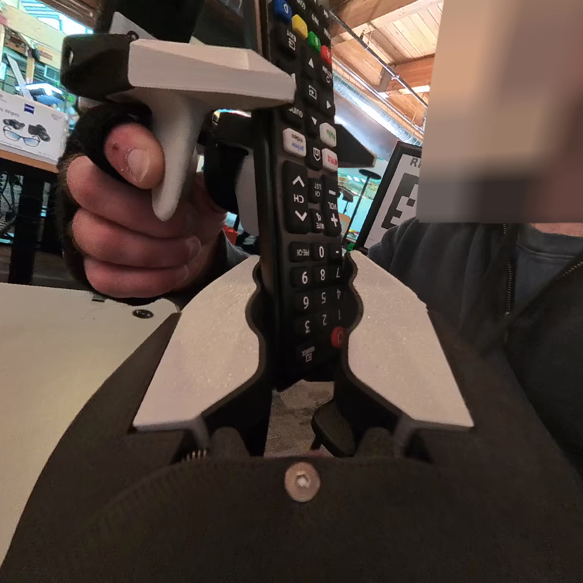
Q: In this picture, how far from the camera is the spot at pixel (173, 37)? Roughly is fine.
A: 17 centimeters
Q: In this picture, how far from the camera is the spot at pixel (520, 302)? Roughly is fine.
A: 25 centimeters
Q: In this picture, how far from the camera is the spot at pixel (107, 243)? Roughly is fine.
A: 15 centimeters
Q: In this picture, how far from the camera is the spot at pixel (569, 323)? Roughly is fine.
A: 21 centimeters
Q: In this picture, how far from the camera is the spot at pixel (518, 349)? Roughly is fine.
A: 24 centimeters
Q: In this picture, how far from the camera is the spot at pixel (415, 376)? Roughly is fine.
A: 7 centimeters
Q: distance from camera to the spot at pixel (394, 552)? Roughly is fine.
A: 4 centimeters
